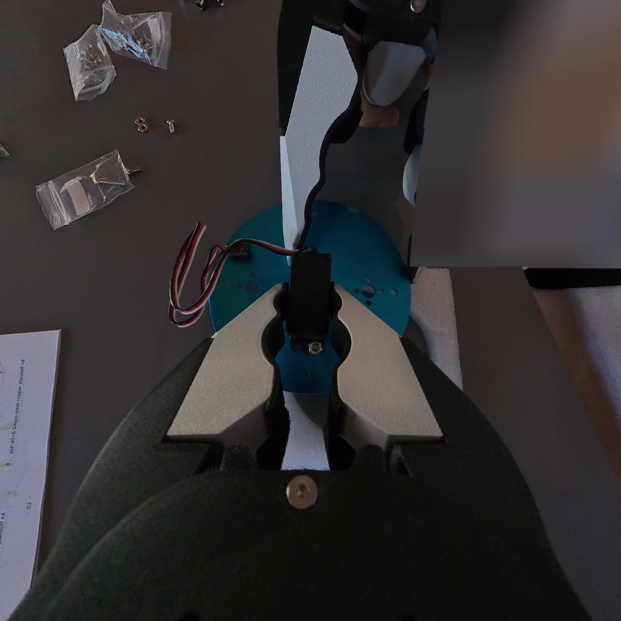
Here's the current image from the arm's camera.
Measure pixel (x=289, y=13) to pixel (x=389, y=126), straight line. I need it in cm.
11.8 cm
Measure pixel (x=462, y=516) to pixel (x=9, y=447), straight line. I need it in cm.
24.9 cm
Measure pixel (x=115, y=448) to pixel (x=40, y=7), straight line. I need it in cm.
39.7 cm
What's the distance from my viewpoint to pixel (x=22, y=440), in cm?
16.3 cm
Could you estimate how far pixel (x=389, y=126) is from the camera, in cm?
19.9 cm
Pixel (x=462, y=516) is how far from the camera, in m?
0.047 m
